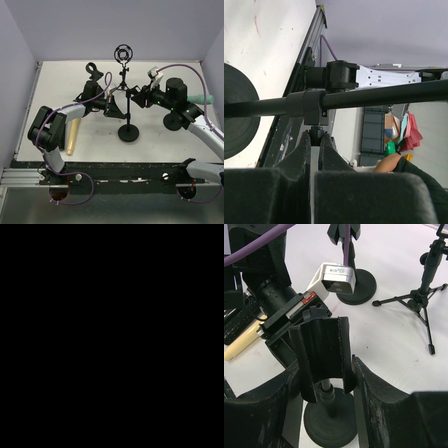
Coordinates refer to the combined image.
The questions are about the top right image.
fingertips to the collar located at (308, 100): 41mm
